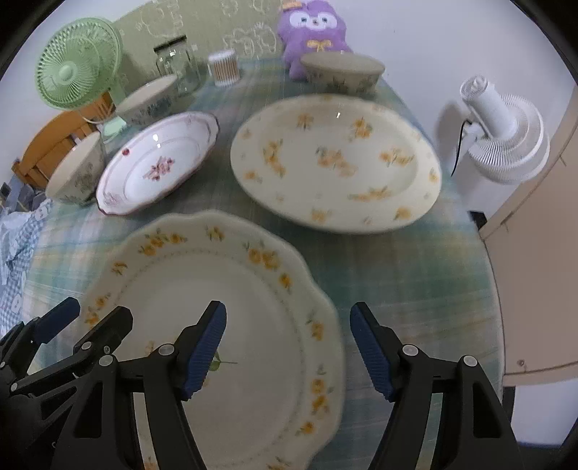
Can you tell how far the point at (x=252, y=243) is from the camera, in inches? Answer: Roughly 5.9 in from the viewpoint.
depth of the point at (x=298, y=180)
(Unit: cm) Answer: About 20.1 cm from the camera.
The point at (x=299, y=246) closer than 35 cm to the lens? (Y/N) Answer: Y
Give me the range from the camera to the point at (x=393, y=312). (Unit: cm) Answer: 14.8 cm, roughly.
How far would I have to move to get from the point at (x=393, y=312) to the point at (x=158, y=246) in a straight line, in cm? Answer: About 19.2 cm apart.
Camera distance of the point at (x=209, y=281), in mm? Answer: Close to 169 mm.
